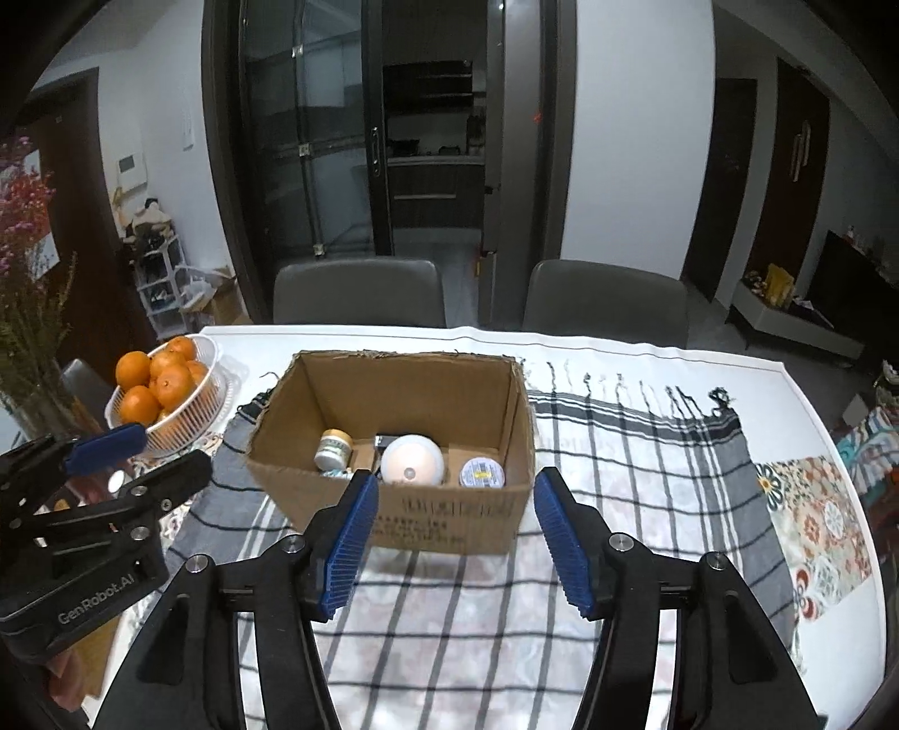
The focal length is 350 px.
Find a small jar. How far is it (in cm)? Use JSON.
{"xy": [333, 450], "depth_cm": 37.3}
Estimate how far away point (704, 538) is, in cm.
31.9
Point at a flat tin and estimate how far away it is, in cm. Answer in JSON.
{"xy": [482, 472], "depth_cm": 37.3}
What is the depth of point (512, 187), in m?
1.34
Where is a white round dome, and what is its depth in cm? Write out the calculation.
Location: (412, 459)
Edges: (382, 458), (444, 461)
Apparent size = sqrt((444 - 382)^2 + (461 - 458)^2) = 62 px
Actual size: about 6.6 cm
Depth = focal length * actual size / apparent size = 350 * 6.6 / 62 = 37.3 cm
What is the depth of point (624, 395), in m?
0.51
